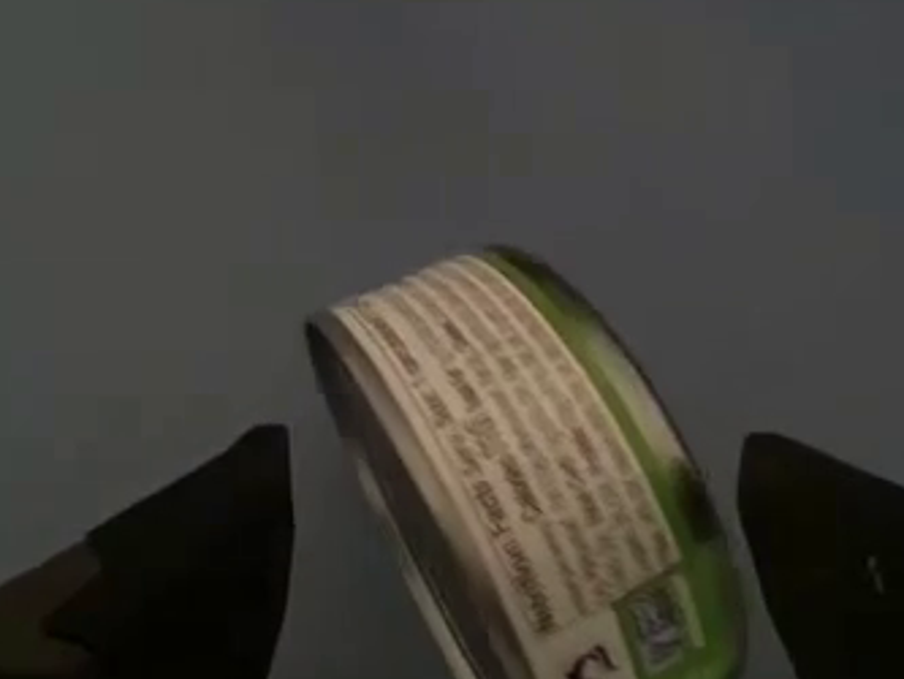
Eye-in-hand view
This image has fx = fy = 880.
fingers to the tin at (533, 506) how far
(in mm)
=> 3 mm
